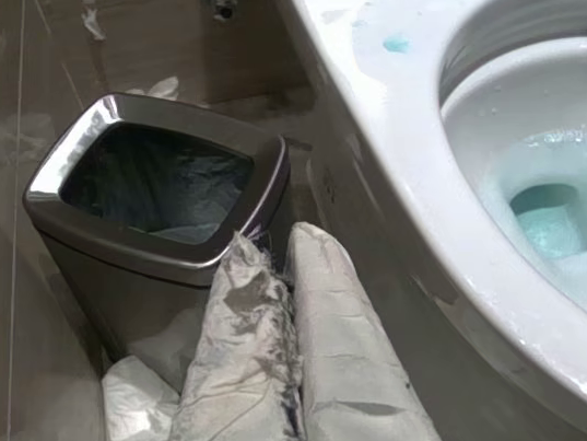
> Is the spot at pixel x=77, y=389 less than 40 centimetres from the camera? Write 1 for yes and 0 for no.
0
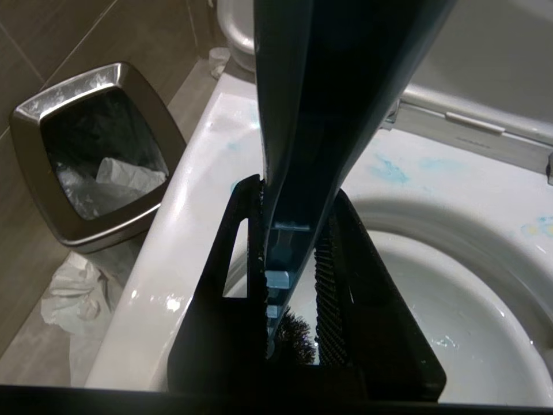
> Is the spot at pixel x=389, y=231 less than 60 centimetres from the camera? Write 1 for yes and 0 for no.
1
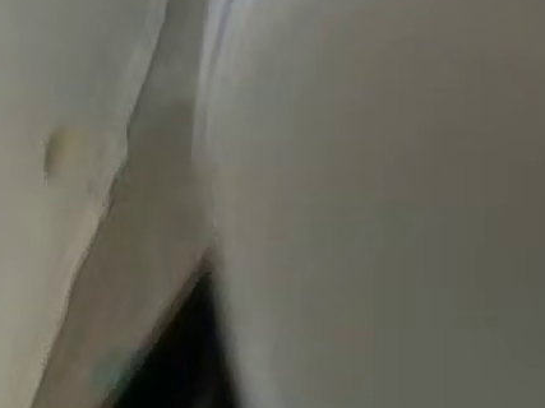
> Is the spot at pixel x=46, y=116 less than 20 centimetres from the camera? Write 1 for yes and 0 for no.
0
